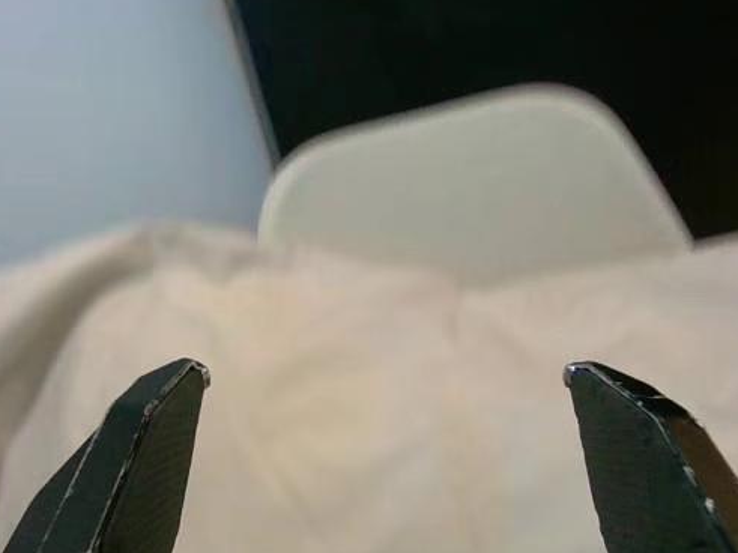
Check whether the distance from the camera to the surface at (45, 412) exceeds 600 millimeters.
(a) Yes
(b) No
(b)
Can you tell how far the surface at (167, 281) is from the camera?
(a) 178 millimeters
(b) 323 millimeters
(b)
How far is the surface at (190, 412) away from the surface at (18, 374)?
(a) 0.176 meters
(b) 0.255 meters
(b)
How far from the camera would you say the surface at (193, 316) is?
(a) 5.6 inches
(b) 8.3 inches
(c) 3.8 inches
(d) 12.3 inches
(d)
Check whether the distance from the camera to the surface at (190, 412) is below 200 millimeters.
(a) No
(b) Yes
(b)
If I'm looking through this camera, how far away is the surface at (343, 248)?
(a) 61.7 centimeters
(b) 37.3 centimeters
(b)
